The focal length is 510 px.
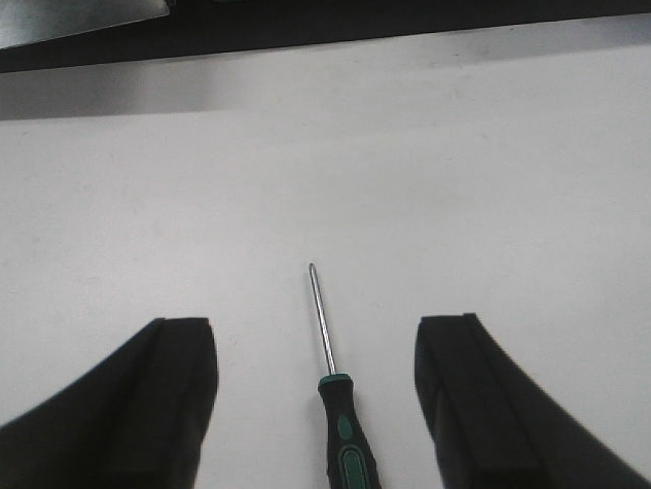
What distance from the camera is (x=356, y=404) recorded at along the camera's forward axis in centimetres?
38.3

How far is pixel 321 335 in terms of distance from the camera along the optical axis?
41.1 cm

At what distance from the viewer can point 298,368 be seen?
0.40 metres

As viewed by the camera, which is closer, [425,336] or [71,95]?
[425,336]

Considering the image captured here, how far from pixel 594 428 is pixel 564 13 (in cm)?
49.9

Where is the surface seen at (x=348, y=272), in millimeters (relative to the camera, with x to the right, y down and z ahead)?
(20, 24, 442)

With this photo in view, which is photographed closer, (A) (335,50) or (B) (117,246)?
(B) (117,246)

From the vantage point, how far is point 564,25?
62.4 cm

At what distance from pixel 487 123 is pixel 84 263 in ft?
1.38

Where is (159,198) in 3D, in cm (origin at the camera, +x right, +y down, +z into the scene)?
(-16.1, -4.5, 48.9)

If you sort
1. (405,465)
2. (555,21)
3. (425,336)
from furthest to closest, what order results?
1. (555,21)
2. (405,465)
3. (425,336)

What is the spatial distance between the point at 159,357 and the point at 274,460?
0.30 m

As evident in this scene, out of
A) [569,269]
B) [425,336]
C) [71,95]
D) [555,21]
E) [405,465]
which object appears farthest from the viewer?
[555,21]

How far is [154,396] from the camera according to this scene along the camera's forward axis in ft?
0.28

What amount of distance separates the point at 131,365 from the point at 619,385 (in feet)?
1.31

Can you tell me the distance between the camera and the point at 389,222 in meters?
0.47

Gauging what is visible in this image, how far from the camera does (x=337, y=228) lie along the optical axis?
1.535ft

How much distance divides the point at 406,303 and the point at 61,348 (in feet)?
0.92

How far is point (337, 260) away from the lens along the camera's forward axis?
1.473 ft

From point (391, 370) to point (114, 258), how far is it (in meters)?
0.26

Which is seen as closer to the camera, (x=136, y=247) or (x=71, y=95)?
(x=136, y=247)

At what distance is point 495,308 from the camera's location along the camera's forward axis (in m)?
0.42

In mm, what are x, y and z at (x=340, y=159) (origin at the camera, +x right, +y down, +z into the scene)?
(16, -87, 513)
